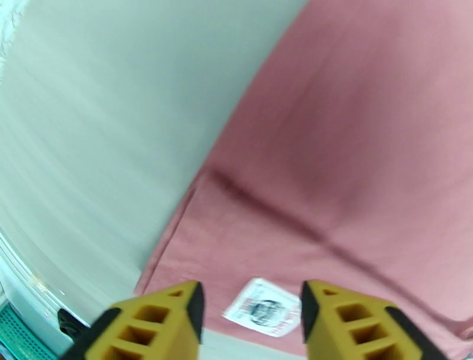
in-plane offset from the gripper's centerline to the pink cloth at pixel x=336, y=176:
right: 4.2 cm / up: 3.2 cm
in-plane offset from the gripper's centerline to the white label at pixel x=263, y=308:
right: 1.0 cm / down: 5.8 cm
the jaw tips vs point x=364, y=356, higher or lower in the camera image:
higher
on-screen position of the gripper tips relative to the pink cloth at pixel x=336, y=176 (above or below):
below
